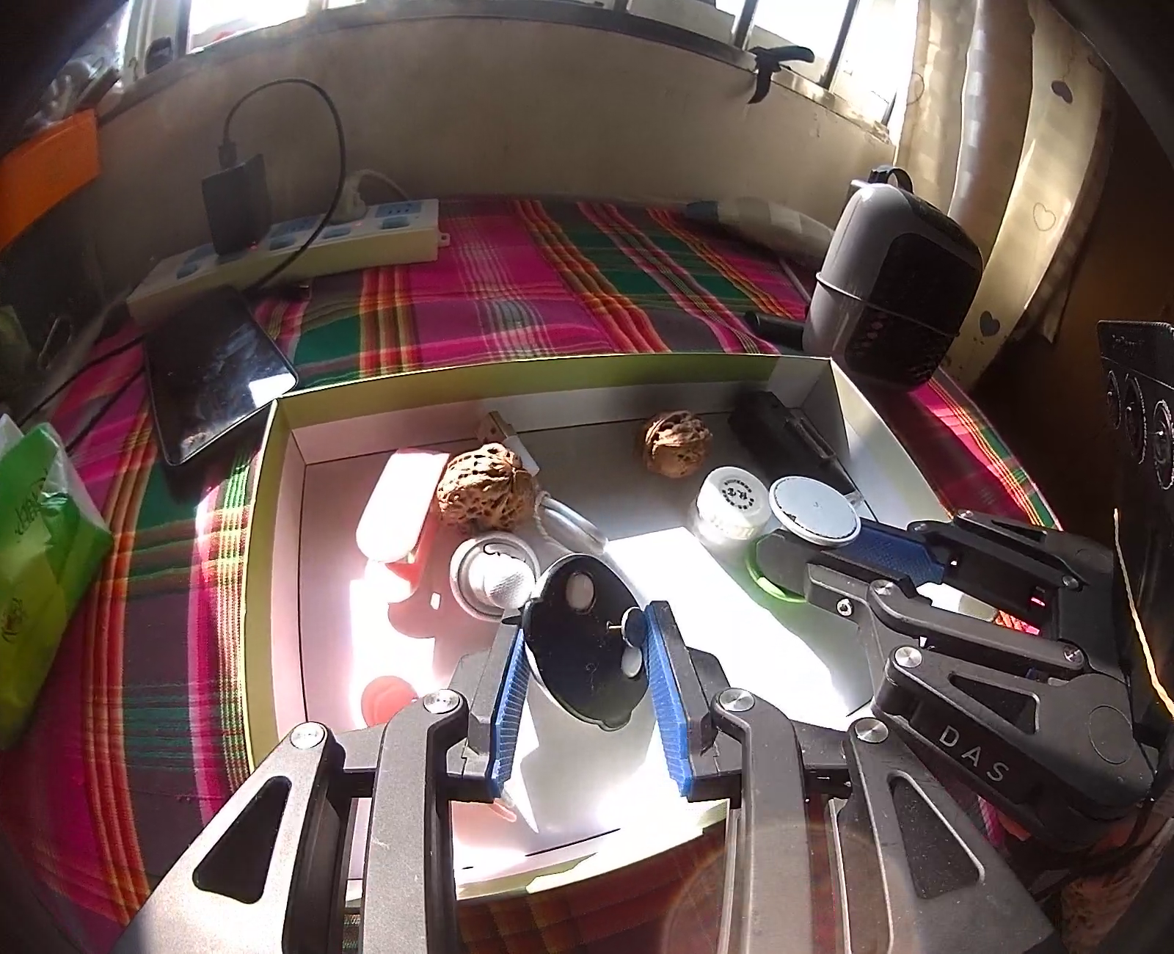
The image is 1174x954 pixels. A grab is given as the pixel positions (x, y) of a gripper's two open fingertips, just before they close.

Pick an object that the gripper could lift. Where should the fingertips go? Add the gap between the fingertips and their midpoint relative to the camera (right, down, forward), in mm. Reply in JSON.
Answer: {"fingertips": [[599, 480], [724, 450]], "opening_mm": 60, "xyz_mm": [31, -14, 173]}

